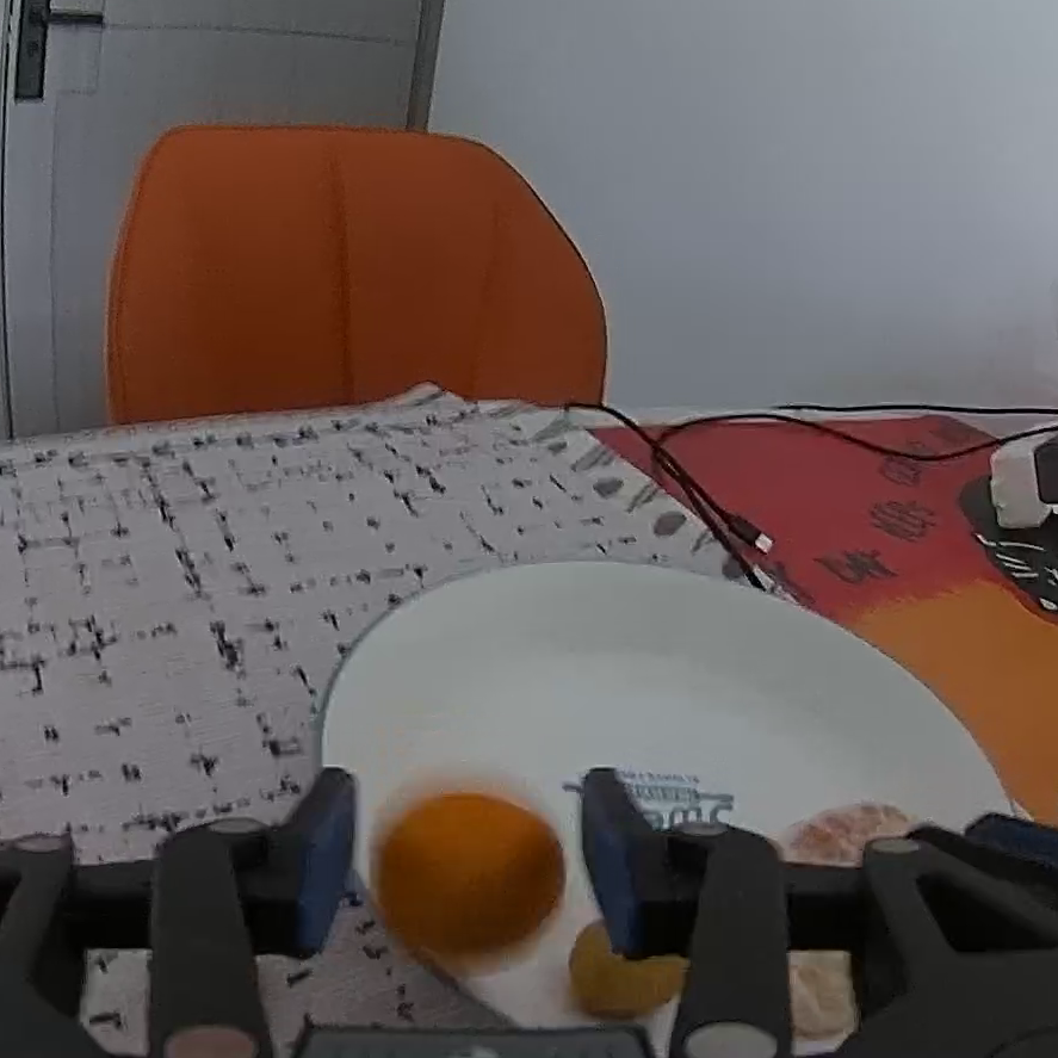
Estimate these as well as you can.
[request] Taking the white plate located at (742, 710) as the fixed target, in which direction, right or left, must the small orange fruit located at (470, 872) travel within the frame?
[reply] Right.
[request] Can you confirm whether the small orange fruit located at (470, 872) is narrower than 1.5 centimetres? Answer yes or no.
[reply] No.
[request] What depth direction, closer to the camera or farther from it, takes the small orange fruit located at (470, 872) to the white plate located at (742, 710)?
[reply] Farther.
